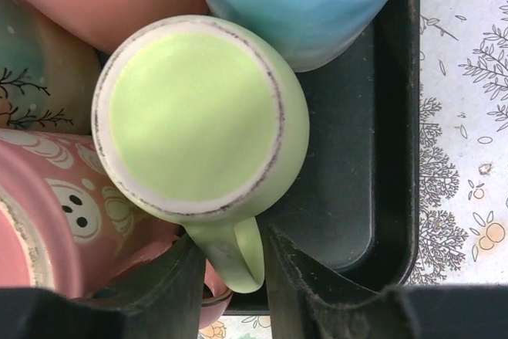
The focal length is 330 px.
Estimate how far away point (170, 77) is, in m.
0.091
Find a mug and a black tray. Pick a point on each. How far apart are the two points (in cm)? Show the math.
Mug: at (202, 123), depth: about 9.1 cm
Black tray: at (344, 212), depth: about 19.3 cm
Gap in the image plane: about 7.9 cm
Depth gap = 19.3 - 9.1 = 10.2 cm
Distance = sqrt(gap in the image plane^2 + depth gap^2) = sqrt(7.9^2 + 10.2^2) = 12.9 cm
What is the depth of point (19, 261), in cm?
8.9
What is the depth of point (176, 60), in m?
0.091
